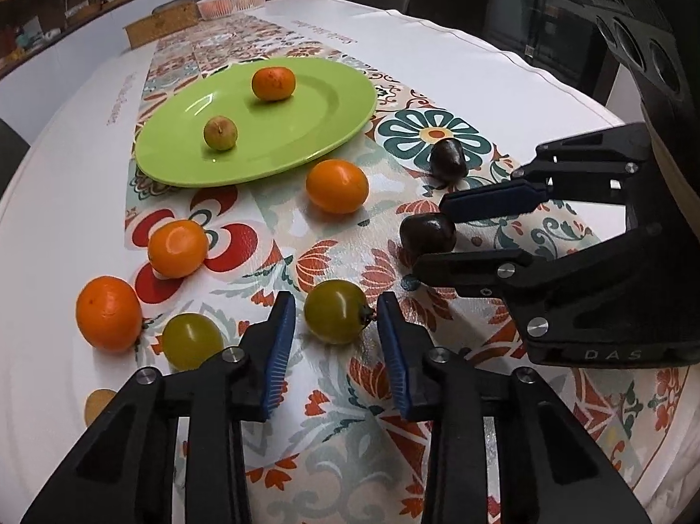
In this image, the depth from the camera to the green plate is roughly 24.5 centimeters.
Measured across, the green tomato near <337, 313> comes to 2.7 centimeters.
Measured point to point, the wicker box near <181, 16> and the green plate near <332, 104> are 90.6 centimeters apart.
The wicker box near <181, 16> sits 71.1 centimeters from the camera.
